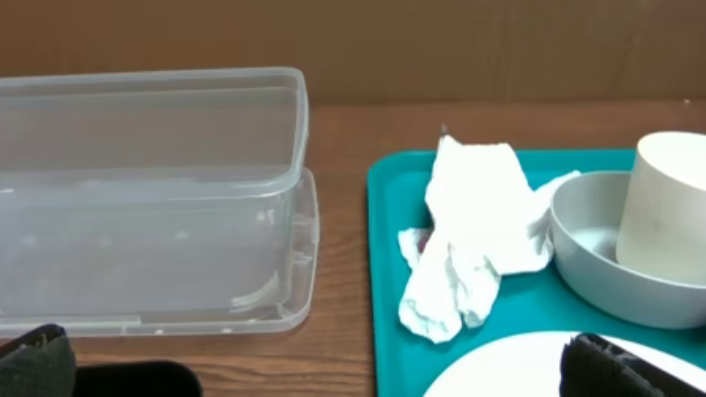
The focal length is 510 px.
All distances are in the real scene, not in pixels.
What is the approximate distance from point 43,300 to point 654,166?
36.9 cm

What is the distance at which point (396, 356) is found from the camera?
0.29m

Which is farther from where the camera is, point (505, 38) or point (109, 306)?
point (505, 38)

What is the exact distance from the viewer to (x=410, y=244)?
0.37m

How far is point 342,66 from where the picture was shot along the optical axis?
59.8 centimetres

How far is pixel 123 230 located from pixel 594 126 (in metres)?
0.47

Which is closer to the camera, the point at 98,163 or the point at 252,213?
the point at 252,213

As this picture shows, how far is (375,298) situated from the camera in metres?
0.32

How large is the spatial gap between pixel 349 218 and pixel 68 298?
205mm

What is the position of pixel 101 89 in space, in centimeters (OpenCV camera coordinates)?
(-20.8, -9.1, 40.7)

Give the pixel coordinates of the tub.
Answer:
[68, 188]

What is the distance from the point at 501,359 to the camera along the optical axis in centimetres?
27.1

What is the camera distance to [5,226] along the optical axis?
27.1 cm

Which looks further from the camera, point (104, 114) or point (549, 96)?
point (549, 96)

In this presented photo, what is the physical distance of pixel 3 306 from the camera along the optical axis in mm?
307

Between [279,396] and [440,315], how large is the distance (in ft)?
0.33

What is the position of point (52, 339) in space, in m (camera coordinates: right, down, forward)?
(-0.052, 0.025, 0.087)

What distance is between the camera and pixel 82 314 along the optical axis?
0.31m
